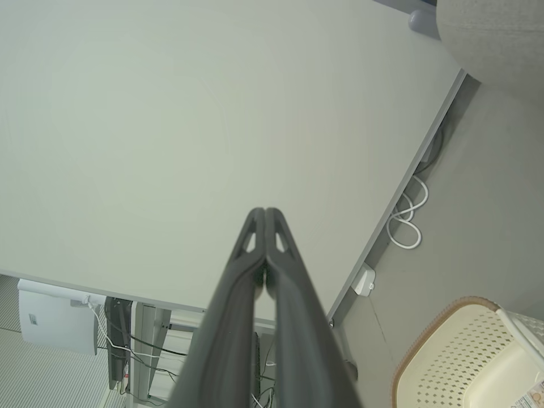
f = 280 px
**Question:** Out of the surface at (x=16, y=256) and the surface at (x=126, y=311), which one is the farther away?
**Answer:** the surface at (x=126, y=311)

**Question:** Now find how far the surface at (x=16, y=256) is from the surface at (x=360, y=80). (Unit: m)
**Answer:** about 1.098 meters

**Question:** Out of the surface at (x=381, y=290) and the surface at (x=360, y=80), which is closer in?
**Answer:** the surface at (x=360, y=80)

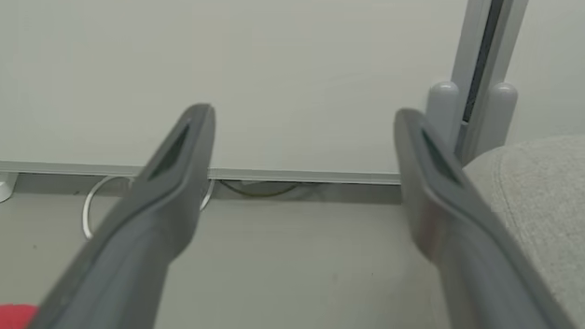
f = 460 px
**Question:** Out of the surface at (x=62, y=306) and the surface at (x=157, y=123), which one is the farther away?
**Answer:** the surface at (x=157, y=123)

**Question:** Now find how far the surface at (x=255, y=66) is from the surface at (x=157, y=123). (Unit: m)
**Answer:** about 0.173 meters

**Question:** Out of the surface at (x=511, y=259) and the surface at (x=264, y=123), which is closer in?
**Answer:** the surface at (x=511, y=259)

